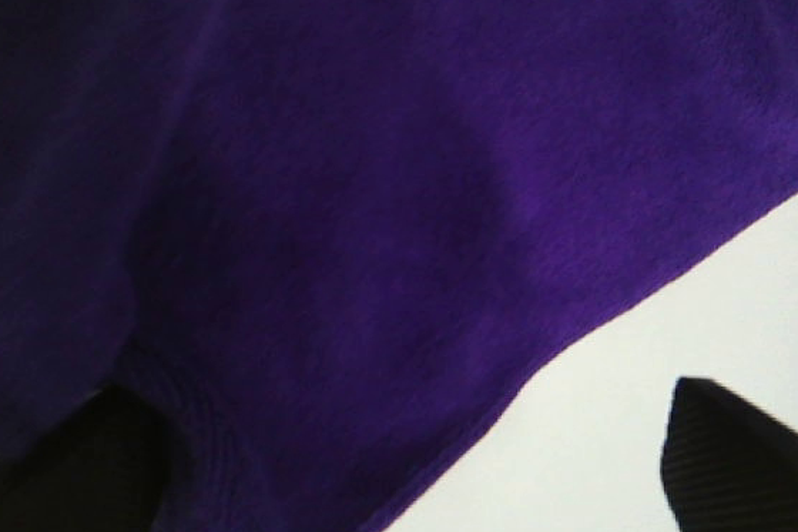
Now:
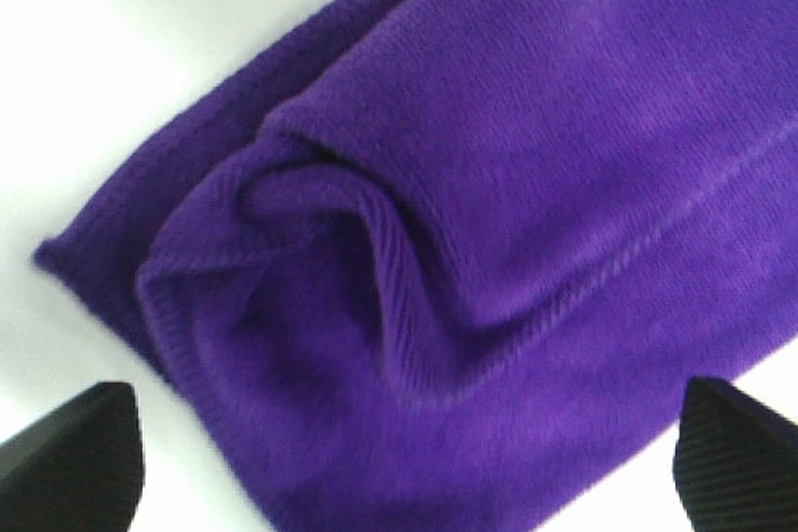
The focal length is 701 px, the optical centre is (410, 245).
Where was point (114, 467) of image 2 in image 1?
on the gripper
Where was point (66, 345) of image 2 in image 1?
out of view
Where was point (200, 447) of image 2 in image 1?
out of view
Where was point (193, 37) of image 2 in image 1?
out of view
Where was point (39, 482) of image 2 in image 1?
on the gripper
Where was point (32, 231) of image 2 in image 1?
out of view
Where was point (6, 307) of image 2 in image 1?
out of view
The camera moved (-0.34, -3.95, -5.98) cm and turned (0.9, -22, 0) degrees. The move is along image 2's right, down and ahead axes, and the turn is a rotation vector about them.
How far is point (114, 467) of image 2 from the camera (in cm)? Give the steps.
Same point in image 1: it moves with the camera, so can't triangulate
Estimated depth ≈ 10.8 cm
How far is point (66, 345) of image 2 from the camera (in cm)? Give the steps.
Same point in image 1: out of view, so can't triangulate
Estimated depth ≈ 17.7 cm
